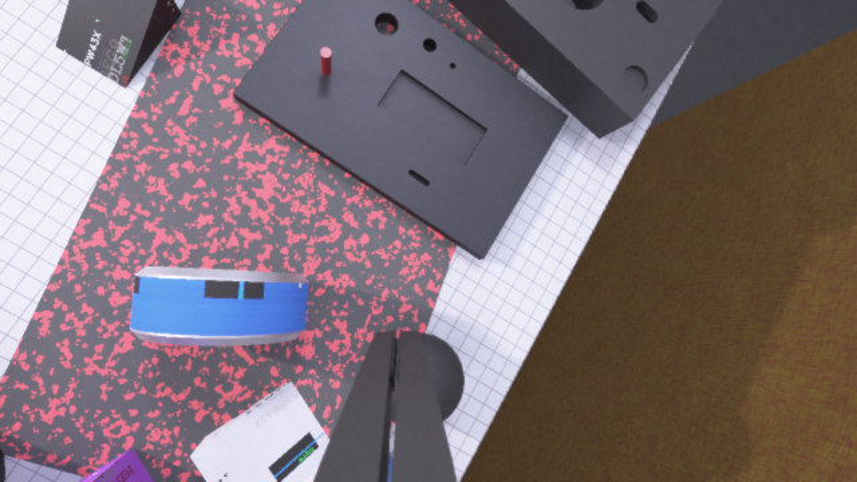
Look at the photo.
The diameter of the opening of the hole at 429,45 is 1.0 cm.
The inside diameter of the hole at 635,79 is 1.9 cm.
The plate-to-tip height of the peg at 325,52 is 2.6 cm.
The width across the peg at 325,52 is 0.6 cm.
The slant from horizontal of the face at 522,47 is 90°.
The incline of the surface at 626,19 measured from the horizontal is 0°.
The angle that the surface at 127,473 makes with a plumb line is 0°.
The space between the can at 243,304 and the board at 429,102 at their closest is 7.4 cm.
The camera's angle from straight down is 12°.
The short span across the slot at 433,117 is 3.1 cm.
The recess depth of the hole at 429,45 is 1.0 cm.
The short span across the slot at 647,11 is 1.0 cm.
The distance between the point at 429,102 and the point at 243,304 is 18.3 cm.
